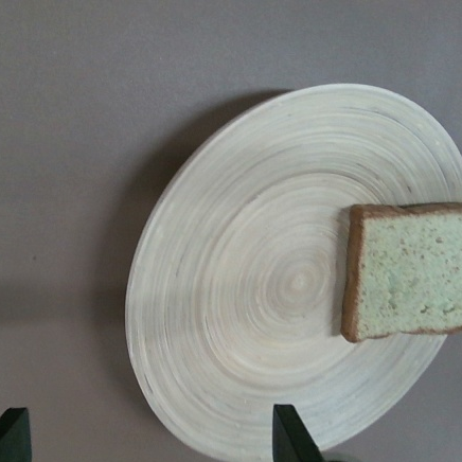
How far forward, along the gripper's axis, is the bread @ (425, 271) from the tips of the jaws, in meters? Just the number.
0.165
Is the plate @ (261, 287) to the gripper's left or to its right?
right
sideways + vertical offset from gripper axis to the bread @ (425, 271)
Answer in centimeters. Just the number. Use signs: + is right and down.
(+20.6, -3.8)
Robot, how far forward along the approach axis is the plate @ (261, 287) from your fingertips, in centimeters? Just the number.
16.1
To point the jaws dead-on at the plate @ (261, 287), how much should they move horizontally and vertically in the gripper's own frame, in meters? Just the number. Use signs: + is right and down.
(+0.074, -0.026)
